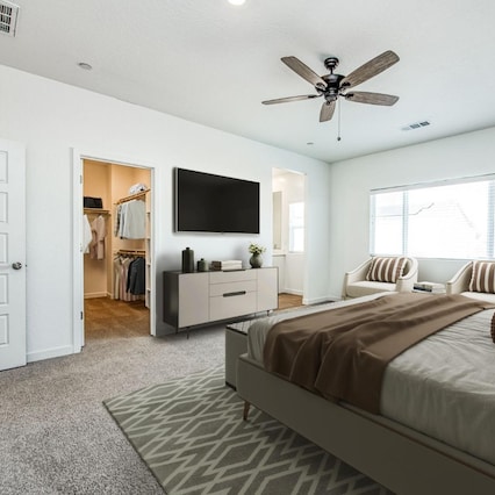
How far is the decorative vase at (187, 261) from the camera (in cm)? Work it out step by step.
Endpoints: (188, 247), (188, 273)
Physical span ≈ 31.1 cm
Span in pixels = 273 - 247 = 26 px
Focal length ≈ 330 px
Distance = focal length · physical span / span in pixels = 330 · 31.1 / 26 = 394.7 cm
